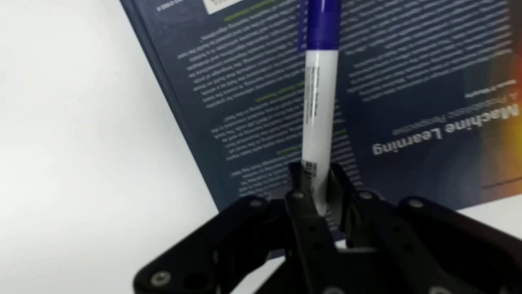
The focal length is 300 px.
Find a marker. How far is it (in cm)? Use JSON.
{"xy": [323, 25], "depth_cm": 13.5}
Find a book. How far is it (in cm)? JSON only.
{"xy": [426, 142], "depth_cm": 18.8}
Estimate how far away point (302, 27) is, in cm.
17.1
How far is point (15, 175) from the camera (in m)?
0.27
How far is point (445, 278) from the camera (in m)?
0.07
